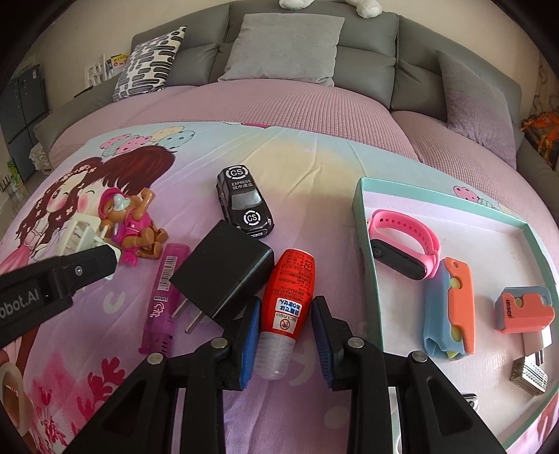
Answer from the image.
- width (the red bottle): 0.024 metres.
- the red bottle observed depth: 0.114 metres.
